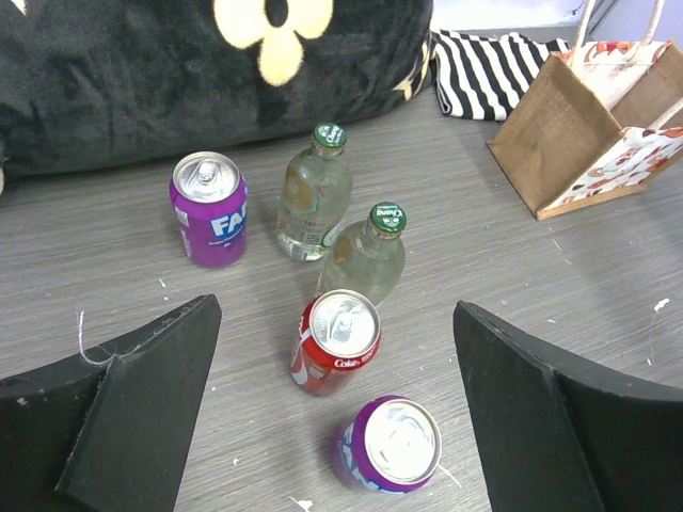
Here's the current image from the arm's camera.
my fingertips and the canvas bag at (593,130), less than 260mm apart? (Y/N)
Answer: N
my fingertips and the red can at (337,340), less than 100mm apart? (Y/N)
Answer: N
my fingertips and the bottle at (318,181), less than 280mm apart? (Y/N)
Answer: Y
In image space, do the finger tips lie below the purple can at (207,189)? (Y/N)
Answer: Y
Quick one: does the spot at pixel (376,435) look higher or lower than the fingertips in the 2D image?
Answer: lower
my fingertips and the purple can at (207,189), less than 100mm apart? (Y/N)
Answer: N
